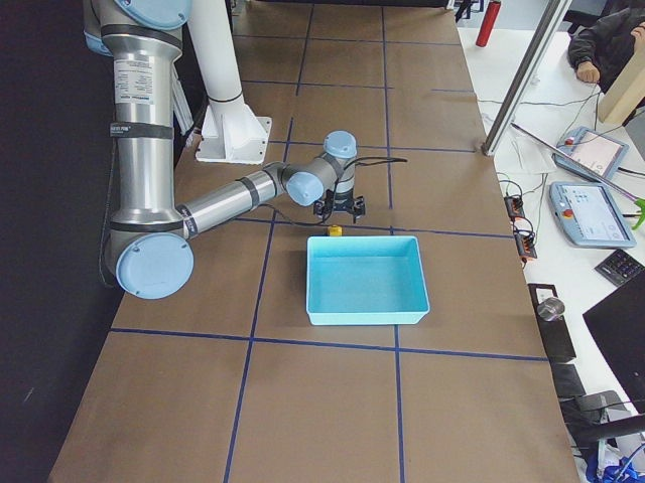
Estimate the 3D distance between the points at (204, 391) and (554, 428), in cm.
86.4
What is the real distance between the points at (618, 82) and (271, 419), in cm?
194.9
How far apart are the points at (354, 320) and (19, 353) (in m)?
0.792
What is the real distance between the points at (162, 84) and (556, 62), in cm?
219.6
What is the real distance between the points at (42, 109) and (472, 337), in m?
1.194
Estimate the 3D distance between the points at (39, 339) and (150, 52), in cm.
75.5
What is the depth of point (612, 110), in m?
1.688
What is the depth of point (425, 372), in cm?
97.4
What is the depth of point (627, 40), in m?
1.920
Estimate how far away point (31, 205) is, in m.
0.825
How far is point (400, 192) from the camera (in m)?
1.338
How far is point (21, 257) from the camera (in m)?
0.810
